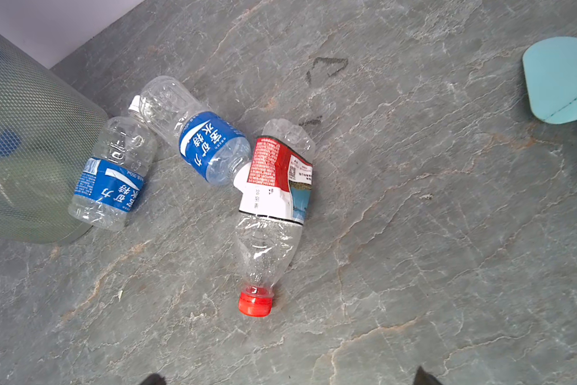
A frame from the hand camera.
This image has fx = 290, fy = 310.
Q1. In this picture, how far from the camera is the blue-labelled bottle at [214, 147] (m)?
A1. 0.294 m

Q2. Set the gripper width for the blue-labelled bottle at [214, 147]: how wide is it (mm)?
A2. 50 mm

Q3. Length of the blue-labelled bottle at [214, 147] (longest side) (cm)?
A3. 13.6 cm

